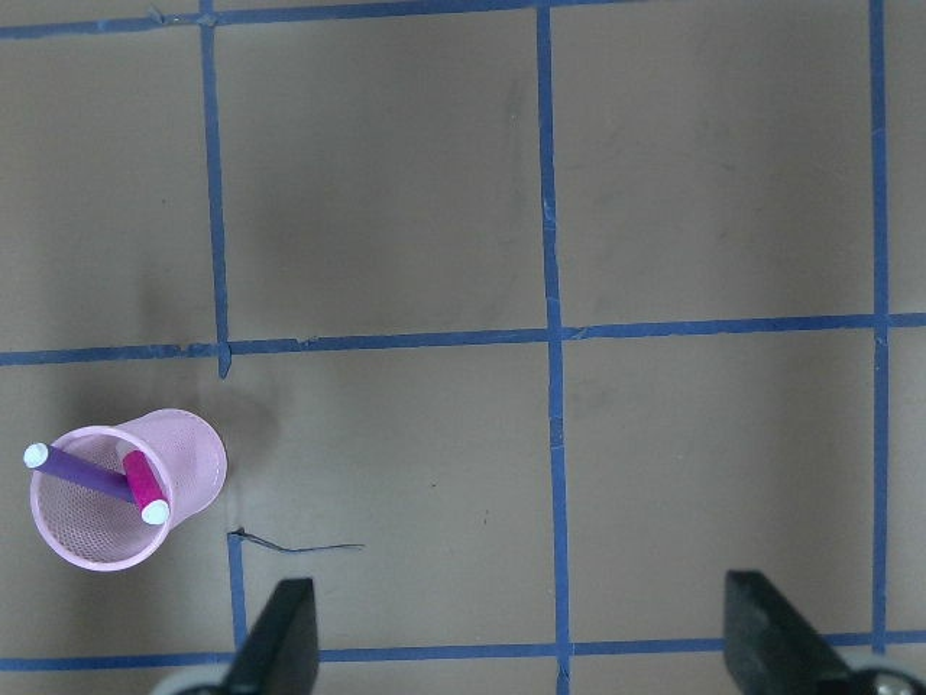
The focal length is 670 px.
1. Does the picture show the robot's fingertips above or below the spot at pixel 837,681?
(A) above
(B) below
(A)
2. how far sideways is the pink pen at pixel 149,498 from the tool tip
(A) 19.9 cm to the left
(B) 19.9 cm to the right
(A)
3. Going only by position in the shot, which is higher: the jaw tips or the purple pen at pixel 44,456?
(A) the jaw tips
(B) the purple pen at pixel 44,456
(B)
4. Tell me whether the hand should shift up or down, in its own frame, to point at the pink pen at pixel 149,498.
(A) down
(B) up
(A)
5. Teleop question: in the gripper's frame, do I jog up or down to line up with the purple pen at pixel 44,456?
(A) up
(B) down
(B)
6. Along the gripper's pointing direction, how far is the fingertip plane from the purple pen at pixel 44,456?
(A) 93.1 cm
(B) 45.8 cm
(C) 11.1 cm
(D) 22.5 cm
(D)
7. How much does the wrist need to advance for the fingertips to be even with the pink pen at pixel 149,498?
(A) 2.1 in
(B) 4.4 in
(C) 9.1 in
(C)
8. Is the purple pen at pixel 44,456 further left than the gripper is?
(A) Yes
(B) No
(A)
